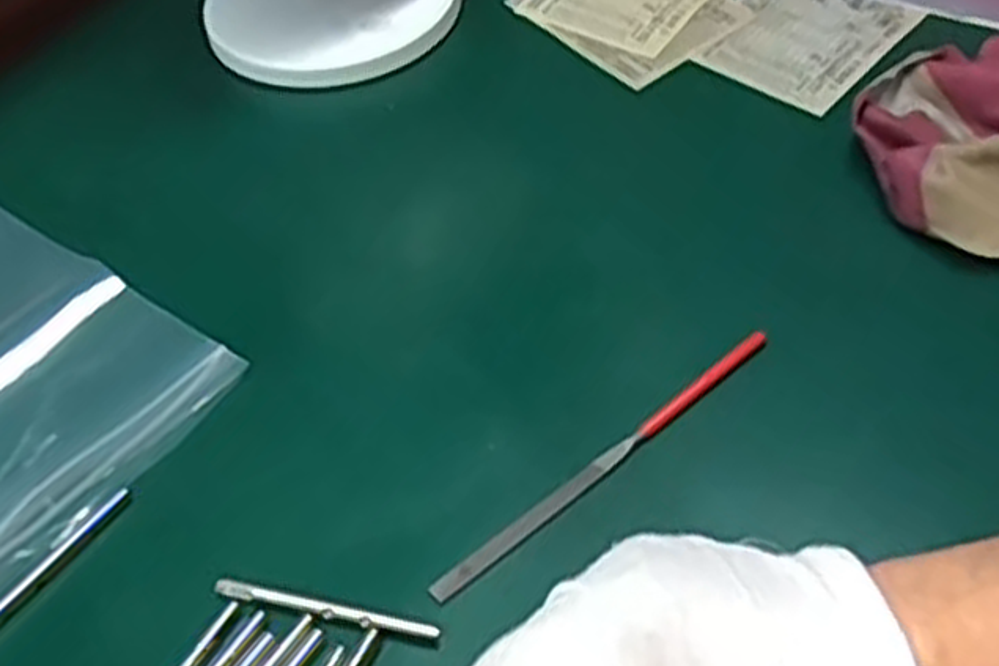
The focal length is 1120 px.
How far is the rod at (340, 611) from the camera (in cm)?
36.9
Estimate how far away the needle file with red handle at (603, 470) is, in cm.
40.8
